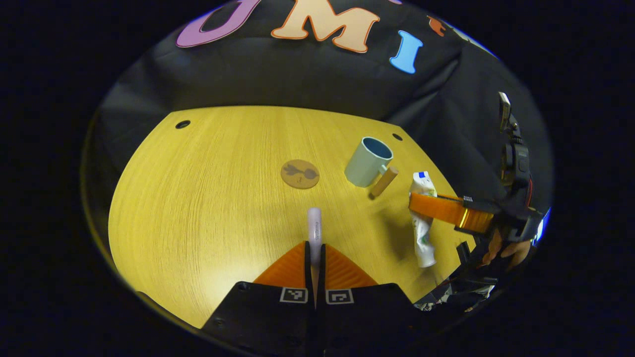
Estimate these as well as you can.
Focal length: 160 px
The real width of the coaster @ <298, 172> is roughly 74 millimetres.
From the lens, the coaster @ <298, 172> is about 306 millimetres away.
